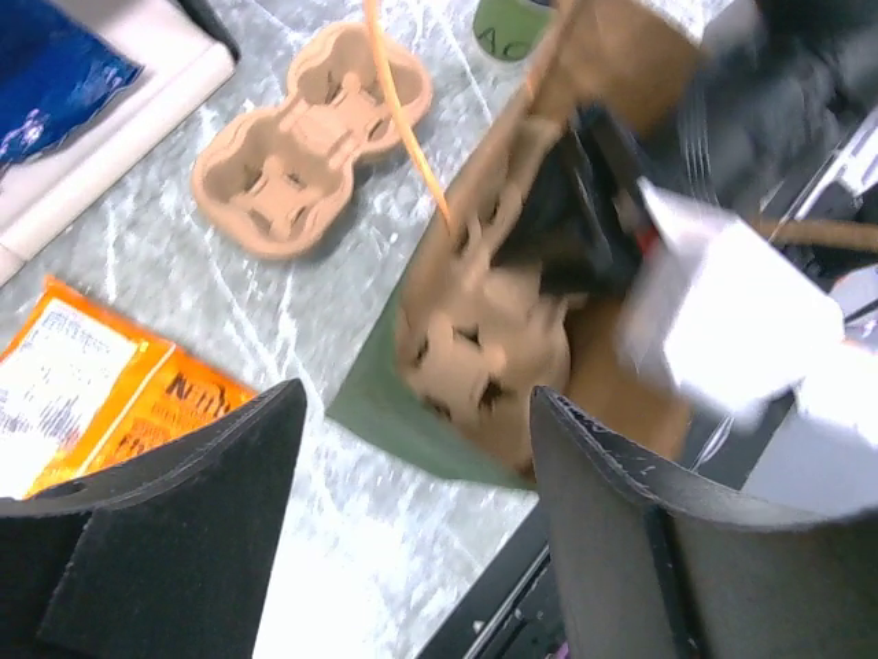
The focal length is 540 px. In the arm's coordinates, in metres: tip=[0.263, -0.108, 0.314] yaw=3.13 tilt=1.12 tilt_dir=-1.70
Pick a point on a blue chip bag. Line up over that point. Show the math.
Blue chip bag: at (62, 74)
Spot straight below the gripper: (341, 434)
Error right in the picture ≈ -0.208 m
Error up in the picture ≈ 0.235 m
Picture right, in the arm's axes = (cos(yaw), sin(yaw)) = (cos(3.13), sin(3.13)) = (-1.000, 0.012)
Picture up, in the arm's axes = (-sin(yaw), cos(yaw)) = (-0.012, -1.000)
Move = error right × picture right + error up × picture up = -0.208 × (-1.000, 0.012) + 0.235 × (-0.012, -1.000) = (0.205, -0.237) m
Goal = tip + move = (0.263, -0.108) + (0.205, -0.237) = (0.468, -0.345) m
Distance to move = √(0.205² + (-0.237)²) = 0.313 m
Lined up already (within 0.02 m)? 0.313 ≥ 0.02, so no
